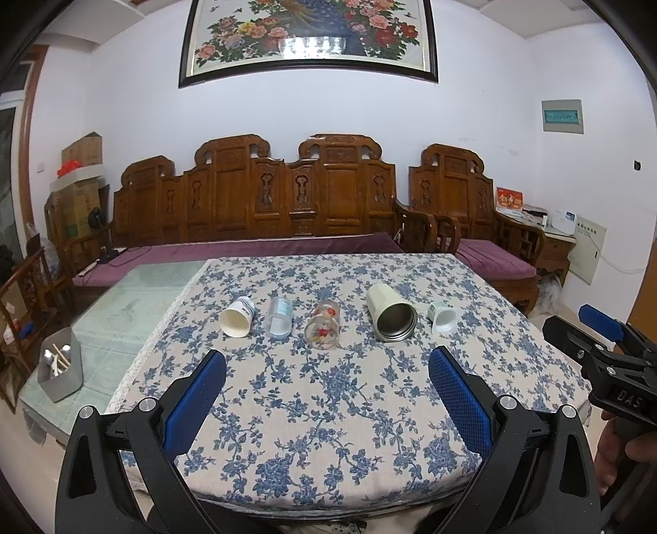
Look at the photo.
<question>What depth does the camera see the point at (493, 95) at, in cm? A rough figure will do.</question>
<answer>about 126cm</answer>
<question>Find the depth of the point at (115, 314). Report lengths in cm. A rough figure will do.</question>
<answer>about 55cm</answer>
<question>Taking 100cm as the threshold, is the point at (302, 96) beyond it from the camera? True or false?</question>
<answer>true</answer>
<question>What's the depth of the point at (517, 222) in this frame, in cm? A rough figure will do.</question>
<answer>about 130cm</answer>
